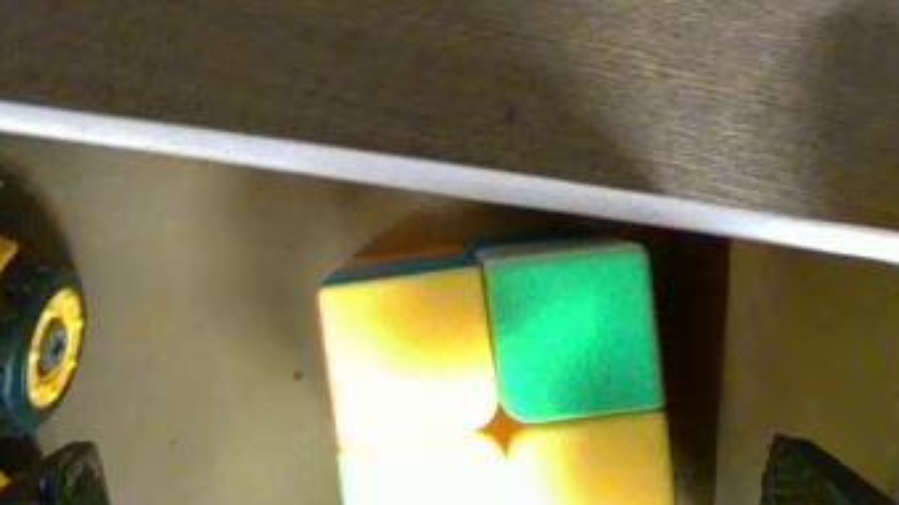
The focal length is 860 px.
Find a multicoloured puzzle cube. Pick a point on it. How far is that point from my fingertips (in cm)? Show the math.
Where the fingertips would meet: pixel (410, 491), depth ≈ 9.5 cm
Multicoloured puzzle cube: pixel (493, 363), depth ≈ 12.9 cm
Ahead = object depth - fingertip depth = 12.9 - 9.5 = 3.4 cm
Right of the fingertips ≈ 1.2 cm
Down from the fingertips ≈ -0.7 cm
Distance = sqrt(ahead^2 + right^2 + down^2) = sqrt(3.4^2 + 1.2^2 + (-0.7)^2) = 3.7 cm
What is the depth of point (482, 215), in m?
0.18
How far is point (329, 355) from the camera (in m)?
0.13
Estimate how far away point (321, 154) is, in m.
0.08
